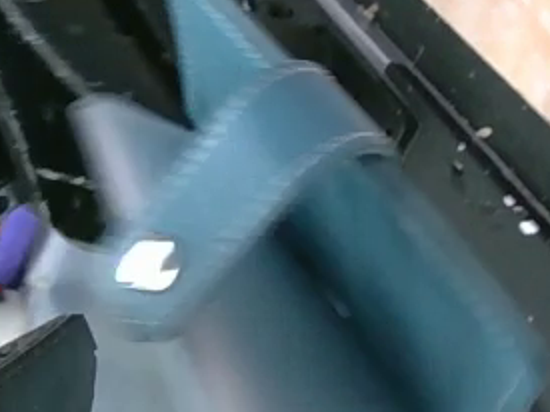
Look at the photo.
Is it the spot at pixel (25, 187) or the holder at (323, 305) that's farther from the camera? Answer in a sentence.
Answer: Of the spot at pixel (25, 187) and the holder at (323, 305), the one farther from the camera is the spot at pixel (25, 187).
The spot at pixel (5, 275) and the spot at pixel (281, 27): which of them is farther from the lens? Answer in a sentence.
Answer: For the spot at pixel (5, 275) versus the spot at pixel (281, 27), the deeper object is the spot at pixel (5, 275).
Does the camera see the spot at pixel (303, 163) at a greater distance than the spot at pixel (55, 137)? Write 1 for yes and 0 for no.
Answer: 0
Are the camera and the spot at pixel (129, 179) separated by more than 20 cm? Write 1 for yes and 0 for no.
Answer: 0
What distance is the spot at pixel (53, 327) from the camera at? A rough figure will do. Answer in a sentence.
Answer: The camera is separated from the spot at pixel (53, 327) by 14 cm.
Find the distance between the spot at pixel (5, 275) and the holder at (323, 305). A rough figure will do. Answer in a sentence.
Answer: A straight line from the spot at pixel (5, 275) to the holder at (323, 305) would be 90 cm long.
